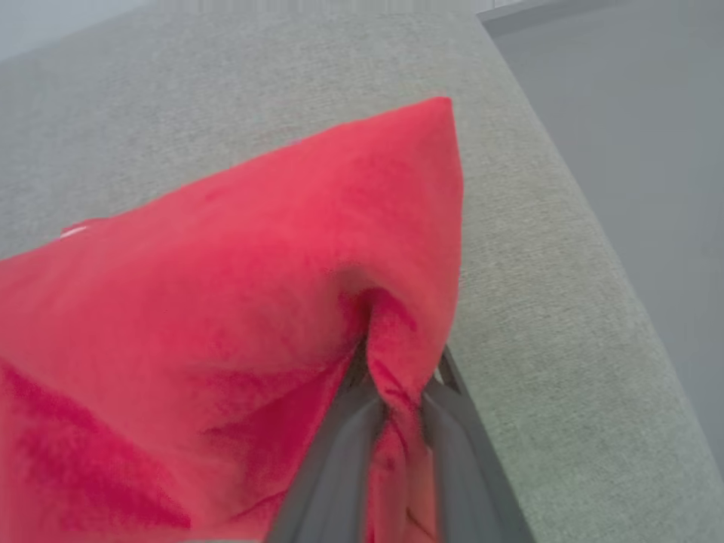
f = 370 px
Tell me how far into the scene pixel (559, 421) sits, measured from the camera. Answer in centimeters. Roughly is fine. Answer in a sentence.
I'd estimate 15 centimetres.

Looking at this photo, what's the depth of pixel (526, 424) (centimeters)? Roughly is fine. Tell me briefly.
Somewhere near 15 centimetres.

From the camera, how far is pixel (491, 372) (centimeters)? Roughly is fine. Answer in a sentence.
I'd say 16 centimetres.

